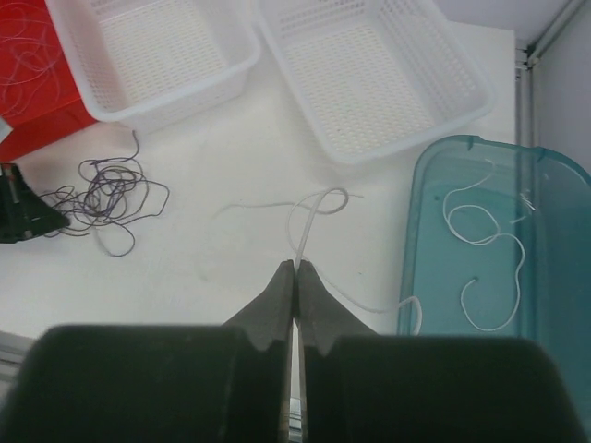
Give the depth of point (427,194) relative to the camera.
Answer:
58.2 cm
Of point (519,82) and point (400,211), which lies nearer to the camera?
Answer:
point (400,211)
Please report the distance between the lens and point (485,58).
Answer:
70.4 cm
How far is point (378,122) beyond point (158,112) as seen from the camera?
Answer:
8.8 cm
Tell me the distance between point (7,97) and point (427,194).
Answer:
73.9 cm
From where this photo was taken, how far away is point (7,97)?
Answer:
62.9 cm
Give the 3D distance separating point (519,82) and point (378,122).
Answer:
33.3 cm
